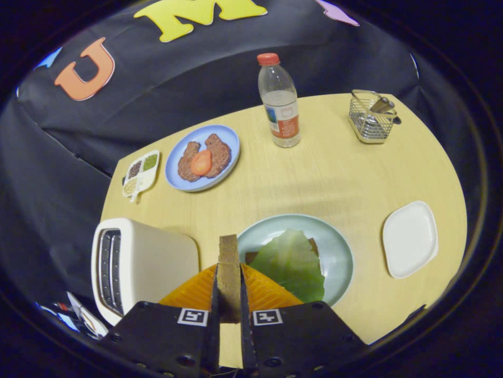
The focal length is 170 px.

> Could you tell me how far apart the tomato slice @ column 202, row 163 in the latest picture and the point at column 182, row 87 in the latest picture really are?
Roughly 35.9 centimetres
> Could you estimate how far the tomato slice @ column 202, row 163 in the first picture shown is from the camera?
Roughly 36.8 centimetres
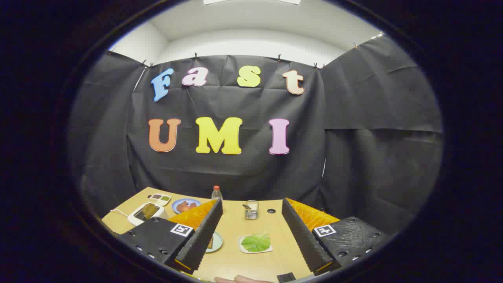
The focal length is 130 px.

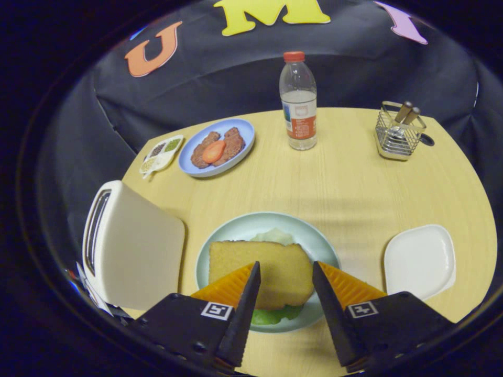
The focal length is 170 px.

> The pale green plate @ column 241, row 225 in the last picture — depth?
Roughly 25.0 centimetres
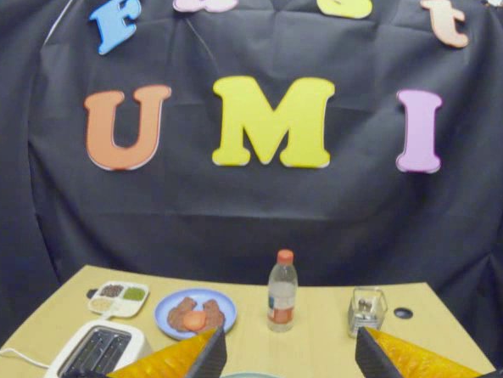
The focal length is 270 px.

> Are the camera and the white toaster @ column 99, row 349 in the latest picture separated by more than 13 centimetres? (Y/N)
Y
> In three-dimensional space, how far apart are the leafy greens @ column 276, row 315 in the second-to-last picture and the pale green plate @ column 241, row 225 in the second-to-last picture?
Roughly 15.8 centimetres
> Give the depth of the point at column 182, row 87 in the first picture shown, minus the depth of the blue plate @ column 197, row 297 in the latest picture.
-22.4 centimetres
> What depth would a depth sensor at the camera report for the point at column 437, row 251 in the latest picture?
Roughly 77.1 centimetres
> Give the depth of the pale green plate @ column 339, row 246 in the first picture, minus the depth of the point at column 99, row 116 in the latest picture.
-57.4 centimetres
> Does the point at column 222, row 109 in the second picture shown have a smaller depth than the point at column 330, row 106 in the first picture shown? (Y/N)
N
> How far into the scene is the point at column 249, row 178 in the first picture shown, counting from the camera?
Roughly 34.8 centimetres
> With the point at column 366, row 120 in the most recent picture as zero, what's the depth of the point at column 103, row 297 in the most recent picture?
Roughly -12.6 centimetres
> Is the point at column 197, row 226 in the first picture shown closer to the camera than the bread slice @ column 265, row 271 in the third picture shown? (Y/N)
N
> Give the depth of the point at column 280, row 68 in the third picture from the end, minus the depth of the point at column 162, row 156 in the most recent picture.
13.3 centimetres
